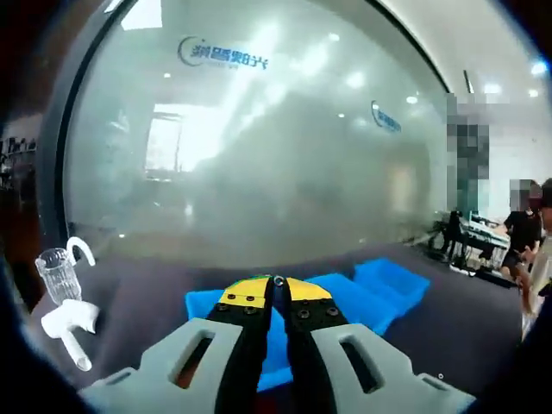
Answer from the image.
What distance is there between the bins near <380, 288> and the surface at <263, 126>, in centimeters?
44.0 centimeters
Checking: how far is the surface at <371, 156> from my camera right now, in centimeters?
58.4 centimeters
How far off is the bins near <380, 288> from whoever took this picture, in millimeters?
298 millimeters
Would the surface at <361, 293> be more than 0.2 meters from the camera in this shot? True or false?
true
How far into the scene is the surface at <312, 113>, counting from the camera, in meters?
0.457 meters
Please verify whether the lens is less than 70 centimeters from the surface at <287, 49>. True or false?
true
